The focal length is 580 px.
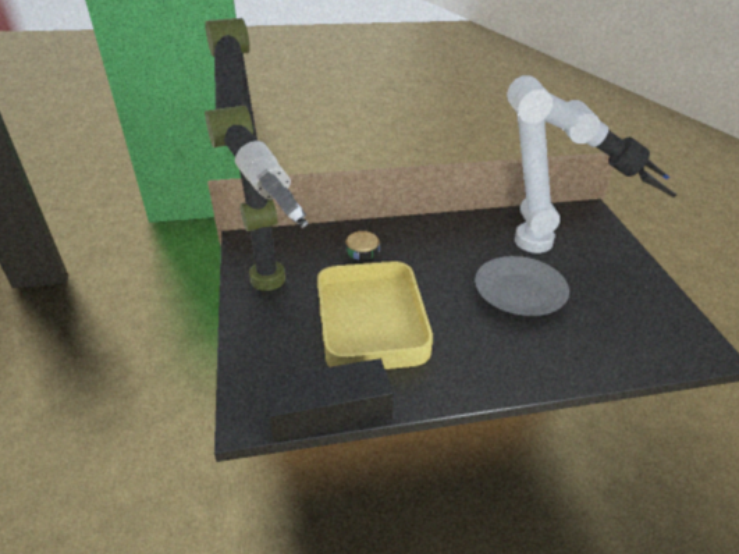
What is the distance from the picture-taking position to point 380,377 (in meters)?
1.079

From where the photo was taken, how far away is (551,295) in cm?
136.8

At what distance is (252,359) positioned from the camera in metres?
1.218

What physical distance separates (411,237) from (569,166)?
20.01 inches

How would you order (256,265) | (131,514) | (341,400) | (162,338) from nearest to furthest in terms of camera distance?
1. (341,400)
2. (256,265)
3. (131,514)
4. (162,338)

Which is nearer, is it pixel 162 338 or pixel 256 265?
pixel 256 265

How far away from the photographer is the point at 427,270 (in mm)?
1454

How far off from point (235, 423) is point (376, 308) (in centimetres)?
41.4

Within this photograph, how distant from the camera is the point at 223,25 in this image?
3.599 feet

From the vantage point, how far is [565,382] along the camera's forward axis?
45.99 inches

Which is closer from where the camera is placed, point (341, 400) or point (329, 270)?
point (341, 400)

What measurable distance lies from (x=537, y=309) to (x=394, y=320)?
333 millimetres

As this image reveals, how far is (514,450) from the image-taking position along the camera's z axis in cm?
174.9

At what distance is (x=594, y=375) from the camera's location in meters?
1.183

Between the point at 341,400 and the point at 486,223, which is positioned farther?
the point at 486,223

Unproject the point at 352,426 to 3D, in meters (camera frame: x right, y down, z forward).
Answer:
(-0.031, 0.278, 1.083)

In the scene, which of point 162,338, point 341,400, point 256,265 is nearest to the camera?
point 341,400

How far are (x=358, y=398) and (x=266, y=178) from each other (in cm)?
41.1

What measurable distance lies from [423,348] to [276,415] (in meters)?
0.332

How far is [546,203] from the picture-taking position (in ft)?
4.740

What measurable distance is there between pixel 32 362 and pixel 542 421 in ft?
5.619

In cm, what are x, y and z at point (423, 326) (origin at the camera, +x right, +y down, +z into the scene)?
(11.8, 10.7, 126.4)

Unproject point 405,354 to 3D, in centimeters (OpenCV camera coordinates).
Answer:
(7.3, 15.6, 117.8)
